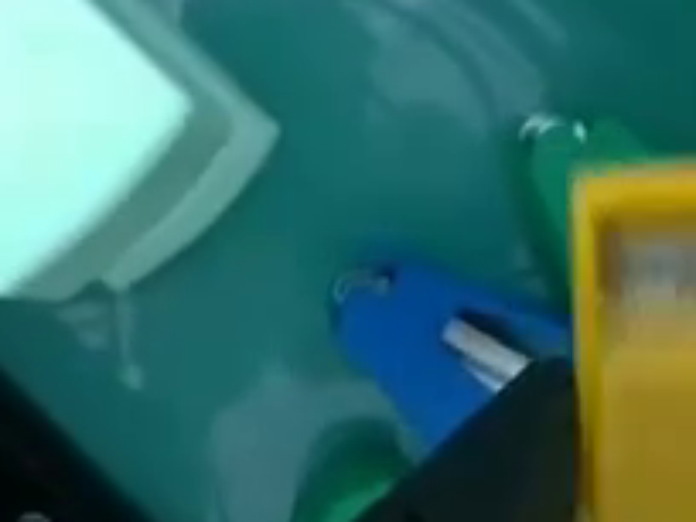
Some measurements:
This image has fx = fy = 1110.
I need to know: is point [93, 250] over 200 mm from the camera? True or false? False
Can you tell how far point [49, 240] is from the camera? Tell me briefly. Point [49, 240] appears at a camera distance of 116 mm.
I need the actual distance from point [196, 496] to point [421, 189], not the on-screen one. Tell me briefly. Point [421, 189] lies at a distance from point [196, 496] of about 57 mm.
